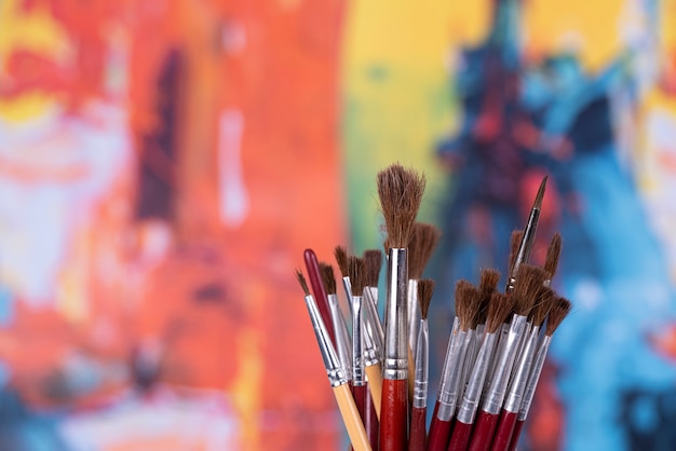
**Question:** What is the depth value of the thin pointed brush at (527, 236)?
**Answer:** about 36.0 centimeters

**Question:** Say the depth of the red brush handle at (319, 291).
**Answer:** about 37.1 centimeters

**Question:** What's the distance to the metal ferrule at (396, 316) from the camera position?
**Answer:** about 34.5 centimeters

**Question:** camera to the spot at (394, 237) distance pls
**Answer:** about 34.3 centimeters

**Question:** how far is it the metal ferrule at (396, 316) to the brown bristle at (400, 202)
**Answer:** about 3.7 centimeters

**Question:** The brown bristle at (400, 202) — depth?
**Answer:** about 33.8 centimeters

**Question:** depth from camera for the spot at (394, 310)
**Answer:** about 34.6 centimeters

